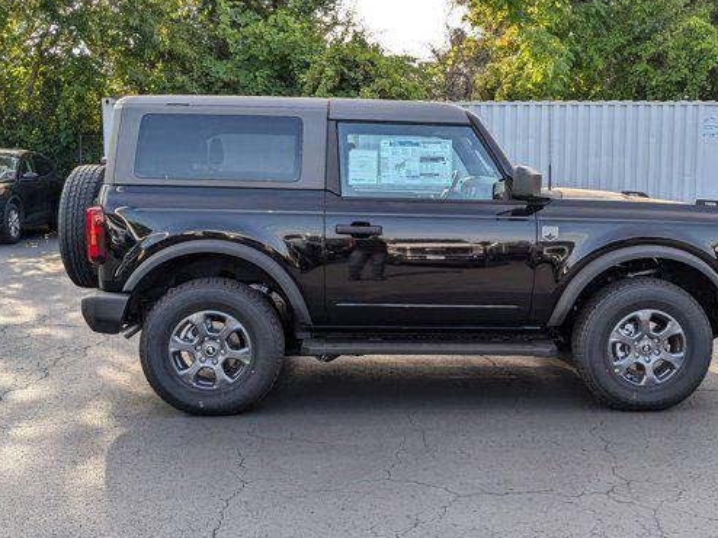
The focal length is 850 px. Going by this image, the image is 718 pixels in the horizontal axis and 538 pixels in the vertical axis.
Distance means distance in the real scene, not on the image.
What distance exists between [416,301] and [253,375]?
1.10 meters

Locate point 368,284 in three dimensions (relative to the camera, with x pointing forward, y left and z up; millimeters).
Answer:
(5238, -60, -94)

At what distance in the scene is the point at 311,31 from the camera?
16949 mm

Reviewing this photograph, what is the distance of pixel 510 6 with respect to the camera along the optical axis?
16425mm

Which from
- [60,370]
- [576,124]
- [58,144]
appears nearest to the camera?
[60,370]

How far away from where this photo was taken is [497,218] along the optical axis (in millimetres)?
5252

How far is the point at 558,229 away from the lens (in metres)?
5.25

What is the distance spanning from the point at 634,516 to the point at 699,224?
2290 millimetres

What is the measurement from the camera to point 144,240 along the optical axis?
5218 mm

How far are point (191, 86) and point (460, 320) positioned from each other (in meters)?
12.4

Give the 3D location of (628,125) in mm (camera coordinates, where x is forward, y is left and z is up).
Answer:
(14883, -4812, 2555)

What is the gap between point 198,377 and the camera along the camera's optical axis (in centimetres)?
530

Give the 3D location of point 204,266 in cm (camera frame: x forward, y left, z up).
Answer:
(550, 99, 1)

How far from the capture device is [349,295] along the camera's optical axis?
526 centimetres

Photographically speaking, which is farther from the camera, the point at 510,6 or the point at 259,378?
the point at 510,6

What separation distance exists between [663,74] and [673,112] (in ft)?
5.39

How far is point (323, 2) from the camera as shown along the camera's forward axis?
28694mm

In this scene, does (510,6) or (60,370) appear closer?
(60,370)

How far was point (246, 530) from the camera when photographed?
3.71 metres

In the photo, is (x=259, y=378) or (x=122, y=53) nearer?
(x=259, y=378)

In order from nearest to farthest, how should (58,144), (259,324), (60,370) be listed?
1. (259,324)
2. (60,370)
3. (58,144)

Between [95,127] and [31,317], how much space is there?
36.8 ft

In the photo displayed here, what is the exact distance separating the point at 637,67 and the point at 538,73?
1.98m
